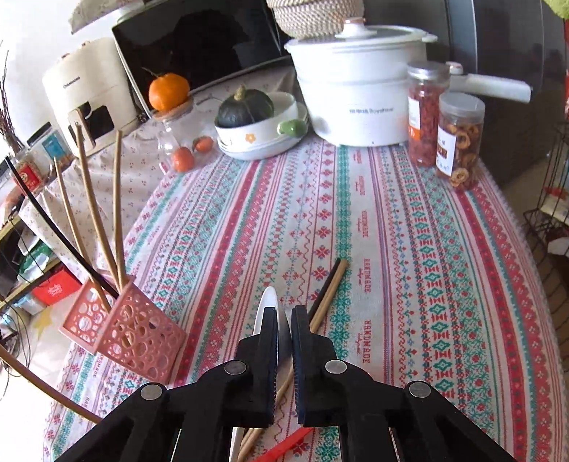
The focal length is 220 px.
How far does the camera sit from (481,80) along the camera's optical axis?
306 mm

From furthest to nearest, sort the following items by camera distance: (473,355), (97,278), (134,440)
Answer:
(97,278) → (473,355) → (134,440)

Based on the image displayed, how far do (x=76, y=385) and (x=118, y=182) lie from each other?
292 mm

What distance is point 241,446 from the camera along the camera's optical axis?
16.2 centimetres

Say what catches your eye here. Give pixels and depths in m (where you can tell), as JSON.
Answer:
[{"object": "white pot", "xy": [356, 88], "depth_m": 0.323}, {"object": "squash", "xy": [243, 109], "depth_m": 0.414}, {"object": "white spoon", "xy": [271, 298]}, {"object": "red spoon", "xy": [283, 451], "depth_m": 0.158}, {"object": "pink perforated basket", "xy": [138, 331], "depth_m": 0.196}]

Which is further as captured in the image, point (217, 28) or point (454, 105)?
point (217, 28)

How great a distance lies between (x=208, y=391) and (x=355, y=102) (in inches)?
14.94

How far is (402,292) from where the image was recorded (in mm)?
234

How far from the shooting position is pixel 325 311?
0.24m

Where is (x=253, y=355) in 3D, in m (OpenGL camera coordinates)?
(-0.010, -0.042, -0.084)

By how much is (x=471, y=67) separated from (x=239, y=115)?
473 millimetres

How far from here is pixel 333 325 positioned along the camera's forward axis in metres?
0.23

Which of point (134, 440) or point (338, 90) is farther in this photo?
point (338, 90)

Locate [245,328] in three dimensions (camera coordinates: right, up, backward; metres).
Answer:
(-0.039, -0.096, -0.251)

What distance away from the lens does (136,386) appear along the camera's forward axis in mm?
221

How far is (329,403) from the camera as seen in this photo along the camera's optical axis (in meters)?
0.06

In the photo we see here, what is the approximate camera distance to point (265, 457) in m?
0.16

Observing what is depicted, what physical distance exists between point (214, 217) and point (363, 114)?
0.26 metres
